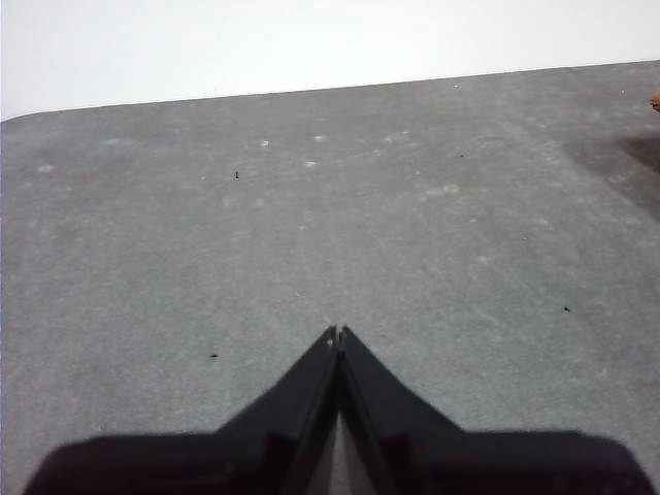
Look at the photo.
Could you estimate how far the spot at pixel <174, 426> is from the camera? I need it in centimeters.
23.6 cm

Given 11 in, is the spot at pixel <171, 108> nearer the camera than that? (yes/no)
No

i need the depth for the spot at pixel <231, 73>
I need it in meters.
0.671 m

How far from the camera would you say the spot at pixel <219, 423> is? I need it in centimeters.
23.6 cm

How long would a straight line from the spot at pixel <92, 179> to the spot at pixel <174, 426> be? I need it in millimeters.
332 mm

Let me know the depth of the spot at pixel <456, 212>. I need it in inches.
15.6 in

